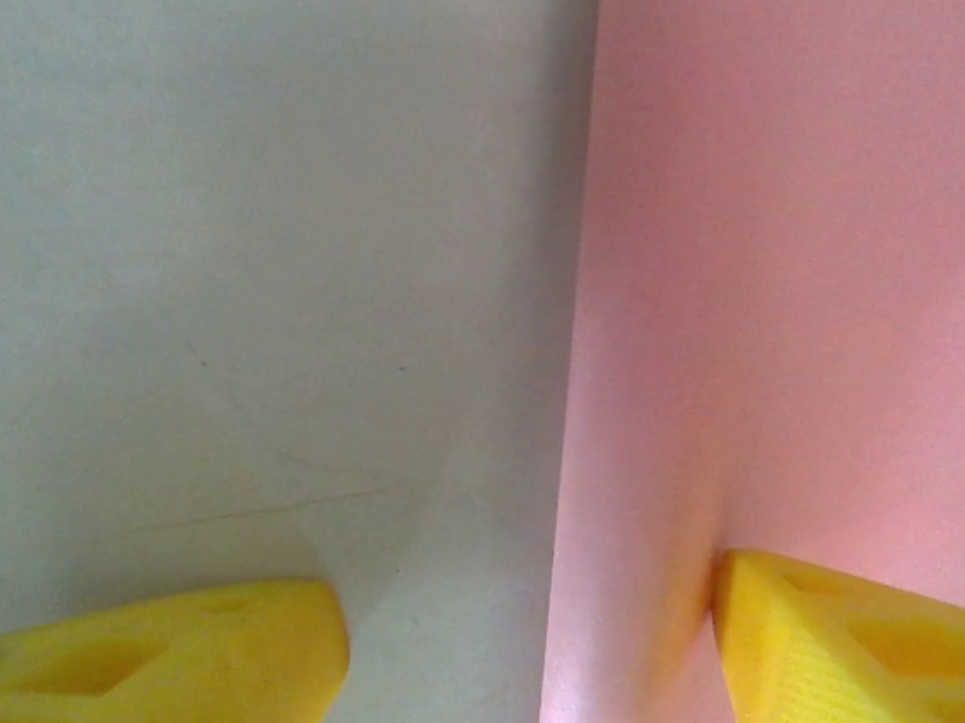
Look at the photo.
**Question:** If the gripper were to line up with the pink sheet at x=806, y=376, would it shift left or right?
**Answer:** right

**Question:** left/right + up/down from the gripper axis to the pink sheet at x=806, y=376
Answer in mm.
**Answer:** right 39 millimetres, up 29 millimetres

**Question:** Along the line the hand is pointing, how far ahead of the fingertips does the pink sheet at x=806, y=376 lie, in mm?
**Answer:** around 7 millimetres

